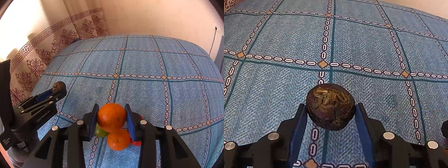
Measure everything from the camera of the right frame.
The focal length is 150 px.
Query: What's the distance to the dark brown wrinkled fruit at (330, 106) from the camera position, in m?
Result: 0.110 m
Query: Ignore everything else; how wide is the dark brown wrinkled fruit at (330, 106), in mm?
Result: 39 mm
